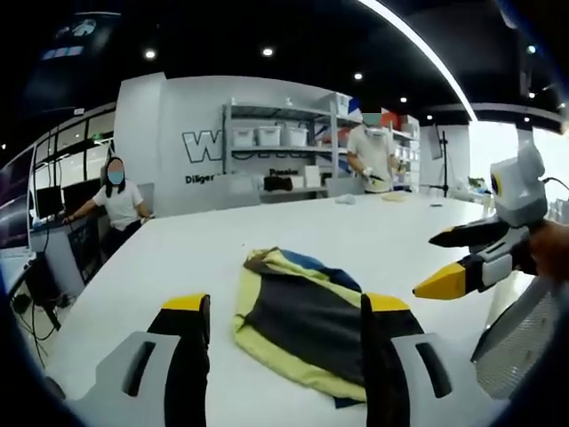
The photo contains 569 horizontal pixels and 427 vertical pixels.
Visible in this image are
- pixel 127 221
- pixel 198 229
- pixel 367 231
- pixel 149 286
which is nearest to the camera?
pixel 149 286

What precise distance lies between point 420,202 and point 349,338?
1341 millimetres

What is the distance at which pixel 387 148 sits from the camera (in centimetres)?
153.4

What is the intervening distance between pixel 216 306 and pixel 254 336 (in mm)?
102

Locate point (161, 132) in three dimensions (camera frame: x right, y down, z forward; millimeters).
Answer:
(-1775, -1118, 2023)

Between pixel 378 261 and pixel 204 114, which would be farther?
pixel 204 114

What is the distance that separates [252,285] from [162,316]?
0.949ft

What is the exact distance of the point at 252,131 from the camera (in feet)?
6.956

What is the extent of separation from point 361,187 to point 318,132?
1.921 meters

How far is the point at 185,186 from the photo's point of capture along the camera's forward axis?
2.357 meters

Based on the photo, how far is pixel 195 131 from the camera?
2.260 meters

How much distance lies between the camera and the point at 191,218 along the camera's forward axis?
90.3 centimetres

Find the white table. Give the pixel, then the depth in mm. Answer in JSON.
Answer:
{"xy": [204, 249], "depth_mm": 522}

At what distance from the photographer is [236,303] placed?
11.05 inches

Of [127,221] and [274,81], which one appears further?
[274,81]

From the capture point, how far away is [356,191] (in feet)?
5.194

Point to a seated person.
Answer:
[118, 200]

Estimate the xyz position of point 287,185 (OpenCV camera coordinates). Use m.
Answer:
(-0.011, -0.346, 2.353)

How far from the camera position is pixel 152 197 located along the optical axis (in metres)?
1.679
